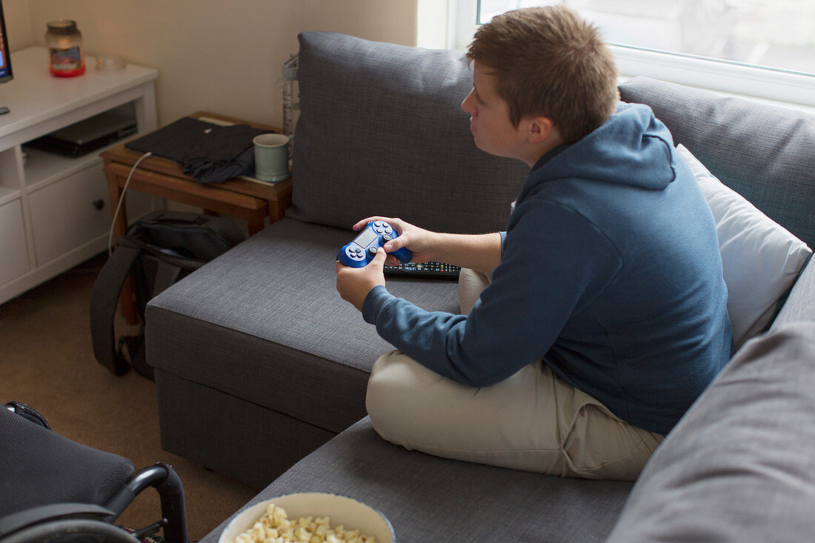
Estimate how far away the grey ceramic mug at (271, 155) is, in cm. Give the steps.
Edges: (271, 133), (271, 182)
Real size parallel to the image plane ≈ 14.0 cm
Size in the image = 182 − 133 = 49 px
Focal length ≈ 750 px
Depth = focal length × real size / size in the image = 750 × 14.0 / 49 = 214.3 cm
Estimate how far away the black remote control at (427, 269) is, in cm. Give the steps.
Edges: (384, 268), (460, 271)
Real size parallel to the image plane ≈ 18.3 cm
Size in the image = √((460 − 384)² + (271 − 268)²) = 76 px
Depth = focal length × real size / size in the image = 750 × 18.3 / 76 = 180.6 cm
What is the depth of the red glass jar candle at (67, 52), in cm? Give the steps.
Edges: (61, 19), (68, 77)
Real size parallel to the image plane ≈ 18.8 cm
Size in the image = √((68 − 61)² + (77 − 19)²) = 58 px
Depth = focal length × real size / size in the image = 750 × 18.8 / 58 = 243.1 cm
